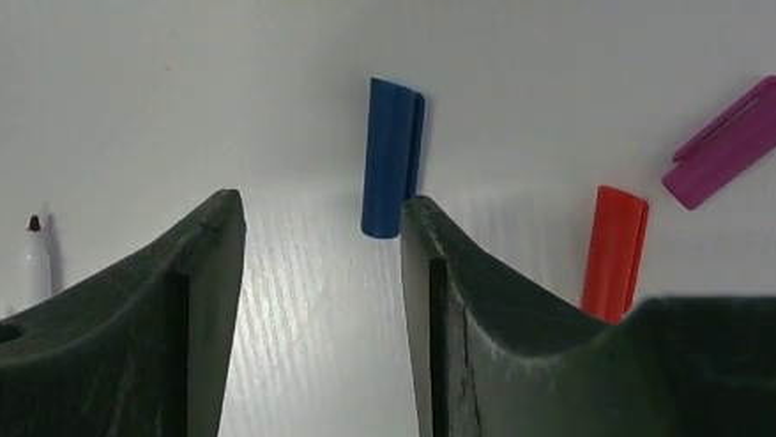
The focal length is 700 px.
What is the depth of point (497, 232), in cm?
18.8
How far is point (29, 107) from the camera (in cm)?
19.1
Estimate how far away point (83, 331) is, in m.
0.08
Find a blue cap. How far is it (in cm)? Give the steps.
Location: (391, 158)
Edges: (388, 237), (398, 85)
Span in pixels = √((398 − 388)² + (237 − 85)²) = 152 px
True span ≈ 4.1 cm
Depth = focal length × true span ÷ span in pixels = 700 × 4.1 ÷ 152 = 18.9 cm
